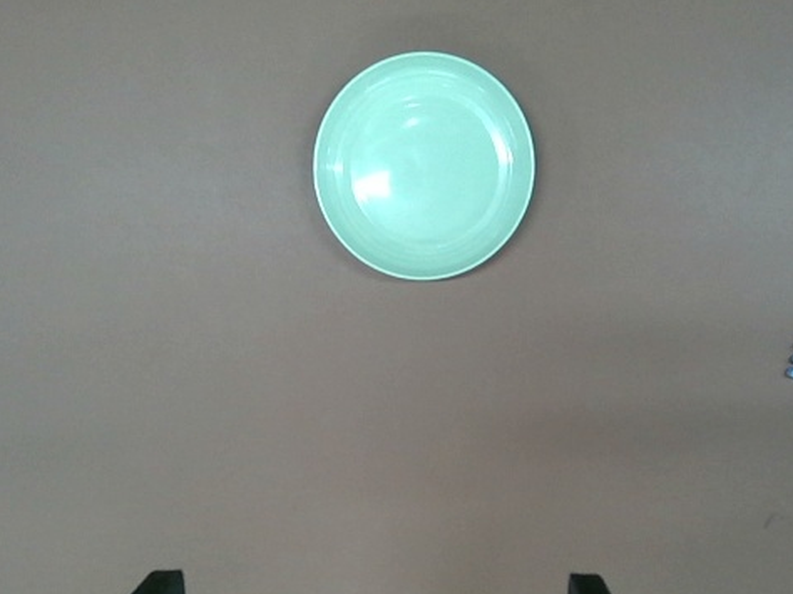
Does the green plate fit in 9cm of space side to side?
no
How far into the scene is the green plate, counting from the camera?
60.3cm
